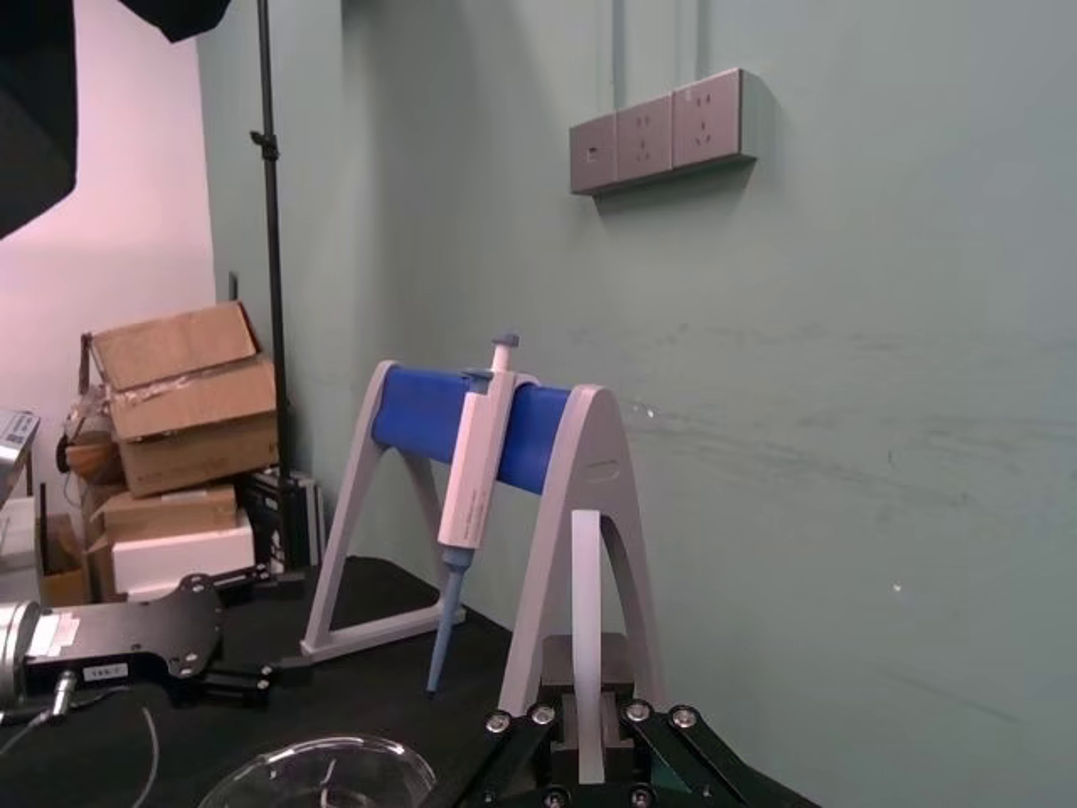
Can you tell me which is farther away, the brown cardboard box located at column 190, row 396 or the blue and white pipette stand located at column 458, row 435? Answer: the brown cardboard box
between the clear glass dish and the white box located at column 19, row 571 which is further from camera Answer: the white box
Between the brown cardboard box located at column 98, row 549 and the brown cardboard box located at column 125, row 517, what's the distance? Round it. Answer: 4 in
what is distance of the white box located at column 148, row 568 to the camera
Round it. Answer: 61 in
